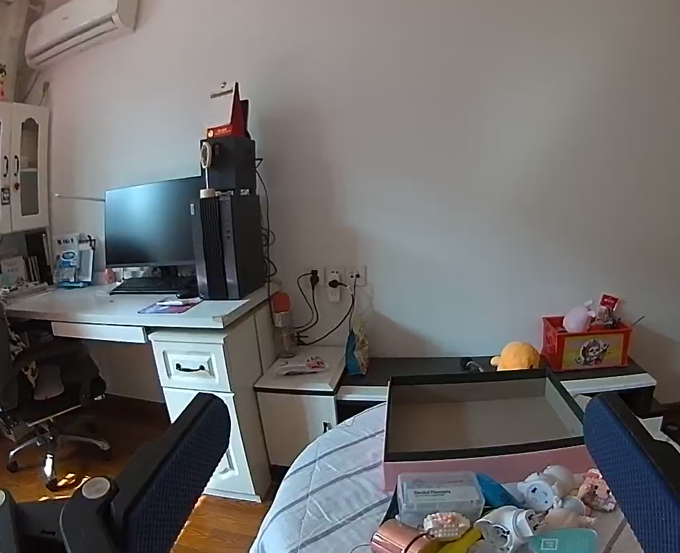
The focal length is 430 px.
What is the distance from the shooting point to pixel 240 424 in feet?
4.474

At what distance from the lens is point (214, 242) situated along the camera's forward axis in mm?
1468

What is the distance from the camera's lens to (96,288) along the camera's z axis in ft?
6.148

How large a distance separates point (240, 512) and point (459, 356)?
3.540 feet

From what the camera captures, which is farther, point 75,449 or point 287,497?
point 75,449

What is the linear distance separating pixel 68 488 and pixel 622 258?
102.16 inches

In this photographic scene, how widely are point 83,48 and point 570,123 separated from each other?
8.317ft

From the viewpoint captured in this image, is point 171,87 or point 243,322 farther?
point 171,87

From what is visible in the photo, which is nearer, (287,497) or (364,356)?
(287,497)

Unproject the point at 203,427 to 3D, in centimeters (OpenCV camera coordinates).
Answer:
(-3.5, 3.7, 9.7)

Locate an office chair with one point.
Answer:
(11, 364)

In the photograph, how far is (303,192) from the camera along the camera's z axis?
1.732 m

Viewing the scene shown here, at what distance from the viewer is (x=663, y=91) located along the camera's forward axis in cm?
134.9

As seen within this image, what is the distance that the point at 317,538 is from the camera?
0.406 metres

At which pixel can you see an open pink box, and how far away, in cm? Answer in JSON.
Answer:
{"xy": [475, 427], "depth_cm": 60.8}

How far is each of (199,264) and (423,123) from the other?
100.8 centimetres

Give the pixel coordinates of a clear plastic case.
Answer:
(439, 496)

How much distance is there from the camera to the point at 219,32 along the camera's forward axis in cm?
170.5

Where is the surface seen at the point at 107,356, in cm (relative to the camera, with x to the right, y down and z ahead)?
(-133.1, 44.5, 213.1)

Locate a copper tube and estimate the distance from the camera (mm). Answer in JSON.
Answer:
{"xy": [399, 548], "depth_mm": 346}

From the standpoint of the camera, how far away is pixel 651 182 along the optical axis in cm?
143.1
